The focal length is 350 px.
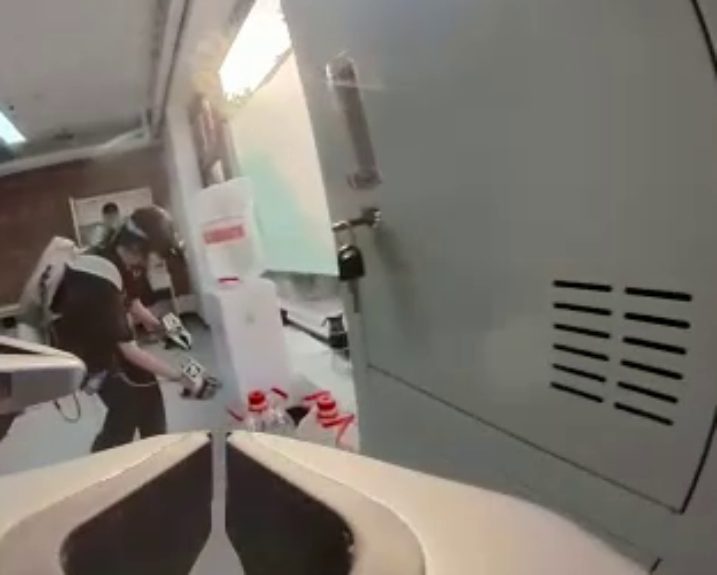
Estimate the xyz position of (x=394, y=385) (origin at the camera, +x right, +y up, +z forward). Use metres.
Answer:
(0.033, -0.085, 0.315)

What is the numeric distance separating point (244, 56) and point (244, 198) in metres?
1.261

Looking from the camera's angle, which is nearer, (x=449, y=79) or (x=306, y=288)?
(x=449, y=79)

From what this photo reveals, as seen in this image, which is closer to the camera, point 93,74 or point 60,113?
point 93,74

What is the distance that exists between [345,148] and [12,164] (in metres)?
4.244

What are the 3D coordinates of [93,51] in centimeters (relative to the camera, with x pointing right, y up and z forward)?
(-186.8, 183.2, 175.3)

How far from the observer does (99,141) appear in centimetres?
284.9

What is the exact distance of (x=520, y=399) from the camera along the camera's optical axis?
0.210 metres

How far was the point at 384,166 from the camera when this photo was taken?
0.825 ft

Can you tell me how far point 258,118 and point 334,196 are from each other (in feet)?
6.754

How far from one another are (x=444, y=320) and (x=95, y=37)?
292.6 centimetres

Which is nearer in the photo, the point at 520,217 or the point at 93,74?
the point at 520,217

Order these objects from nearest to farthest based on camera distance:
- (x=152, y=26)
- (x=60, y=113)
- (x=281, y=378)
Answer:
(x=281, y=378)
(x=152, y=26)
(x=60, y=113)

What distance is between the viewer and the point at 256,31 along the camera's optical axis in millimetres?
1725

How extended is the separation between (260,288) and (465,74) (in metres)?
1.424

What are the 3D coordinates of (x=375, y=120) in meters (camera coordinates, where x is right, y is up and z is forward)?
(0.017, 0.119, 0.243)

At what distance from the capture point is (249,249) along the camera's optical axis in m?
1.483

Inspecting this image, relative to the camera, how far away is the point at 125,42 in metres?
1.839

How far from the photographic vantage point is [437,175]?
21.7cm

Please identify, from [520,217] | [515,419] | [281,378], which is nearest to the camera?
[520,217]

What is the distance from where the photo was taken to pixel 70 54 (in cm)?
163.5

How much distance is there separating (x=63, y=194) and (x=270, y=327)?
315.7 centimetres

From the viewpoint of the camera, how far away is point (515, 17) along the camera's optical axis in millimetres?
143
